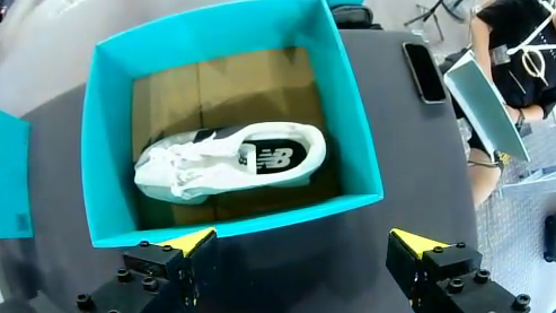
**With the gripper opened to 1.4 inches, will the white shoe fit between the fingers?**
No

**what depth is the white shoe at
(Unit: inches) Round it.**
Approx. 11 inches

